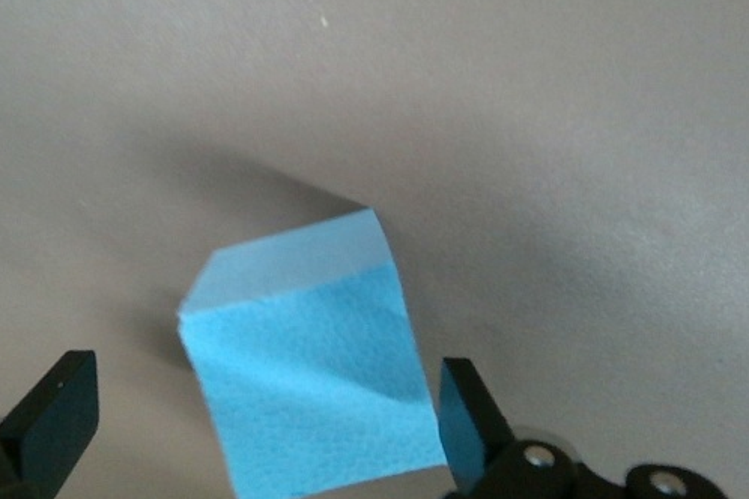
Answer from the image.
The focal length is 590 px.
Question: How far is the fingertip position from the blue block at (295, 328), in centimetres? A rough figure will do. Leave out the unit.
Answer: 3

